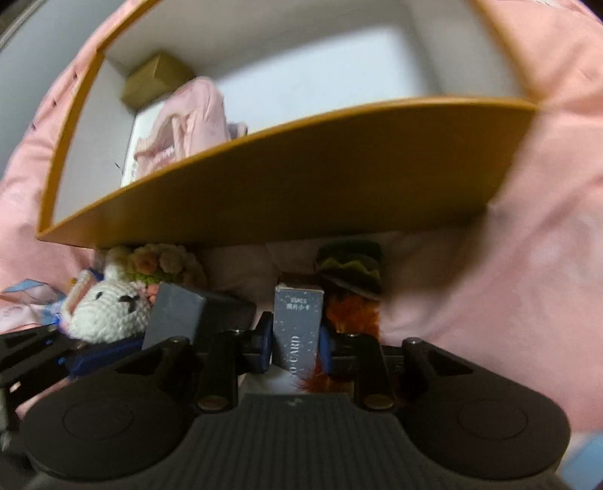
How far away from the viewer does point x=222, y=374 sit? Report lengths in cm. 7 centimeters
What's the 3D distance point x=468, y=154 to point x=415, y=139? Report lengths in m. 0.02 meters
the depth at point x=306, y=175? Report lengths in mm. 87 millimeters
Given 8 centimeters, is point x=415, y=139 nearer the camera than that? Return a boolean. true
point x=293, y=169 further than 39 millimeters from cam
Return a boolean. true
